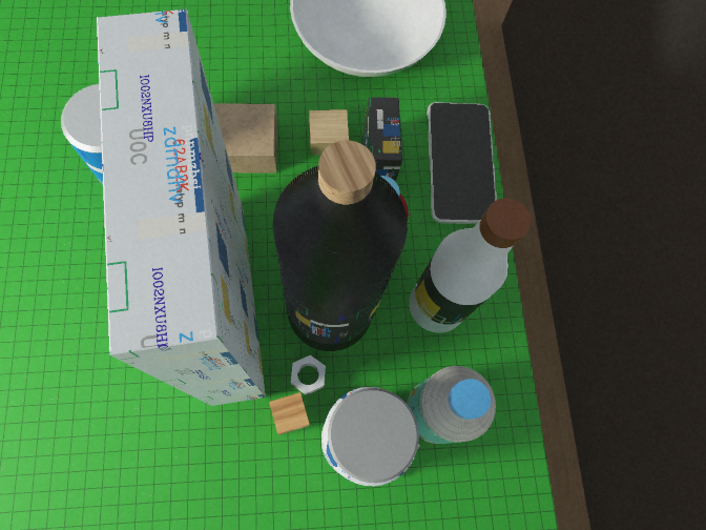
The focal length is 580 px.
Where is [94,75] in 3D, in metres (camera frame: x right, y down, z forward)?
(-0.300, -0.220, 0.666)

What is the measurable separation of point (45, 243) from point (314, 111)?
318 millimetres

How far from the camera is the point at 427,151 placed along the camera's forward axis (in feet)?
2.17

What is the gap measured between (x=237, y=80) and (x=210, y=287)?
45.4cm

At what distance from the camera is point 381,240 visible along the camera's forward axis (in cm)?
35.0

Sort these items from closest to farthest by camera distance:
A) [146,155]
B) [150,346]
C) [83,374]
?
[150,346], [146,155], [83,374]

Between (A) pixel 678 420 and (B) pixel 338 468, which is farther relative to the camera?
(A) pixel 678 420

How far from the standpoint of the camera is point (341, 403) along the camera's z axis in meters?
0.43

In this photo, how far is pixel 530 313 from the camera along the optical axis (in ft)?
4.46

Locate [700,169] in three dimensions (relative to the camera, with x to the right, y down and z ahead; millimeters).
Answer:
(499, -137, 844)

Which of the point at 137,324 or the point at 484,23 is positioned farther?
the point at 484,23

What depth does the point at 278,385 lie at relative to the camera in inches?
22.44

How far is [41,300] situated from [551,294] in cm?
110.8

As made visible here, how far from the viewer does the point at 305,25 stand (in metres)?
0.68

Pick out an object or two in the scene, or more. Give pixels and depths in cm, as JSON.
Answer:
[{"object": "box", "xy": [172, 216], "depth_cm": 29.9}, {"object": "bottle", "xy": [468, 267], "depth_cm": 44.2}, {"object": "bowl", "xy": [369, 33], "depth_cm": 70.4}, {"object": "phone", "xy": [460, 162], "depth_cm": 65.2}]

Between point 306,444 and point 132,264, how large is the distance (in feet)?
1.06

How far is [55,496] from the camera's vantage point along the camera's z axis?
0.53 m

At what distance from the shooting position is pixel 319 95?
0.68m
